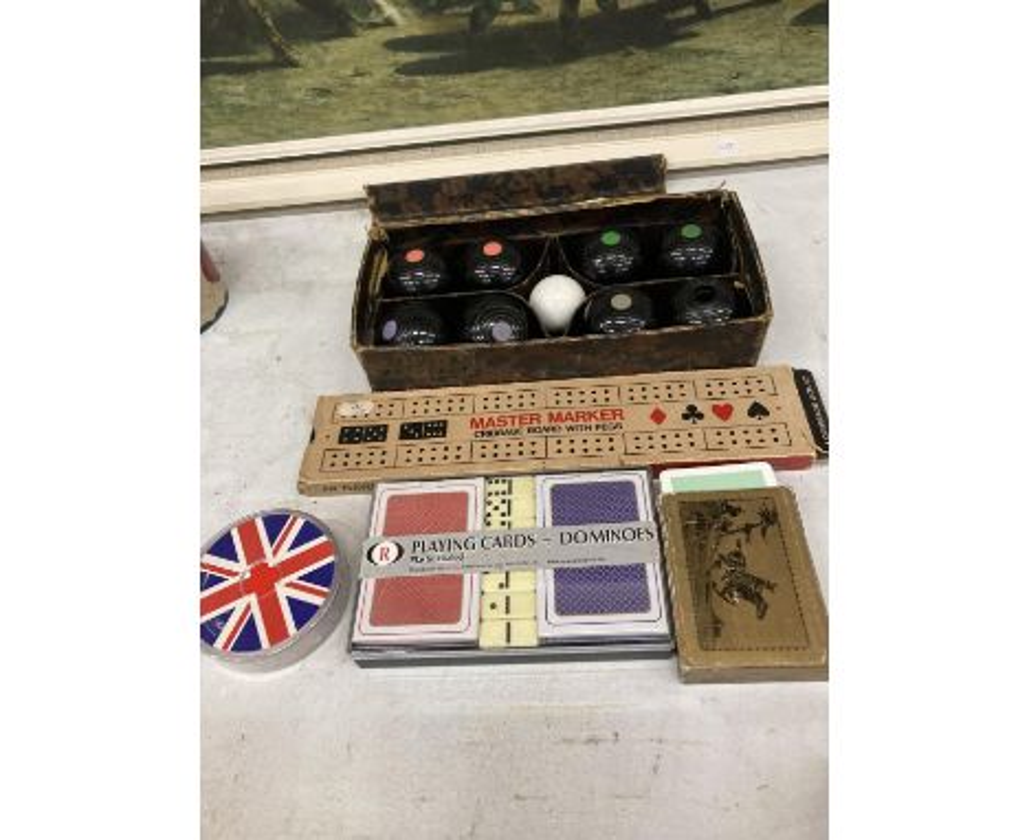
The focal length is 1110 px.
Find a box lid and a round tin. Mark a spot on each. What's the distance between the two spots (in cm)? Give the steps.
Box lid: pixel (517, 192), depth ≈ 74.6 cm
Round tin: pixel (269, 590), depth ≈ 55.7 cm
Difference across the image ≈ 27.0 cm
Depth difference = 74.6 − 55.7 = 18.9 cm
Distance = √(difference across the image² + depth difference²) = √(27.0² + 18.9²) = 33.0 cm
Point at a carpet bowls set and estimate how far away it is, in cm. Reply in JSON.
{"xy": [557, 284], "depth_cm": 64.6}
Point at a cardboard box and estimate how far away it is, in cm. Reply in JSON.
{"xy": [568, 427], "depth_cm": 61.3}
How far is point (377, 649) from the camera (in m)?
0.537
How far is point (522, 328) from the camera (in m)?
0.627
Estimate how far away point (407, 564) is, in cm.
55.4
